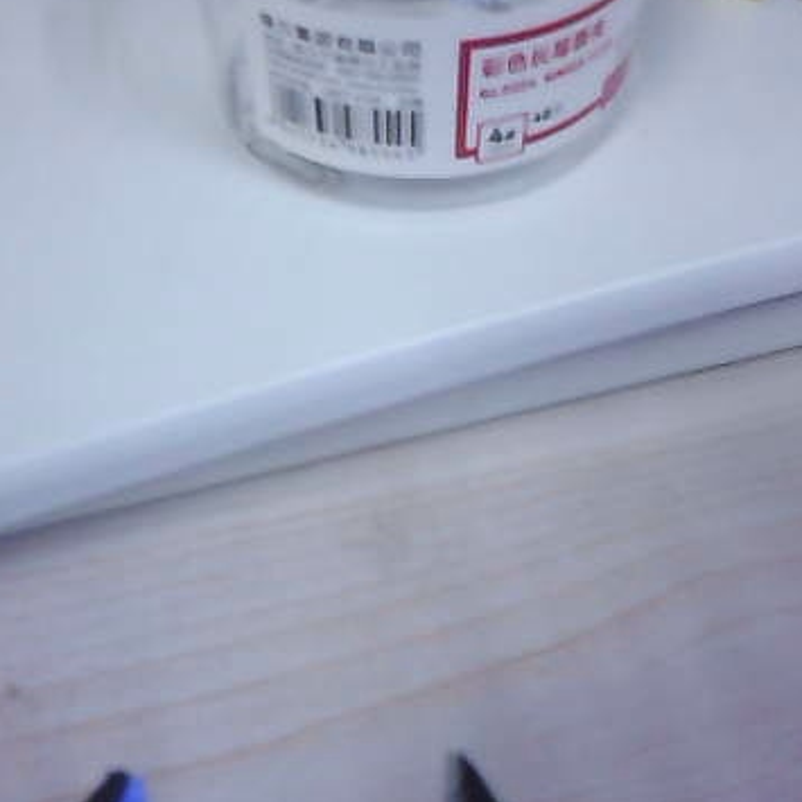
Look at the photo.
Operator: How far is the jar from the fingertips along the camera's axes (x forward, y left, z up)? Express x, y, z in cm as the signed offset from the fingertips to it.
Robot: (9.3, -1.3, 10.8)
